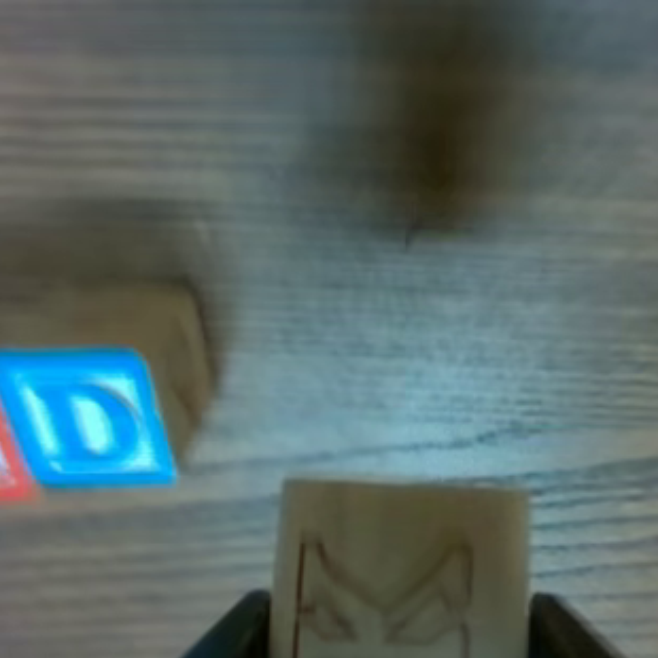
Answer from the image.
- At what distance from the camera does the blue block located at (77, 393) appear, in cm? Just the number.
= 12
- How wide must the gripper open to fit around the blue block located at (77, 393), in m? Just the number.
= 0.03
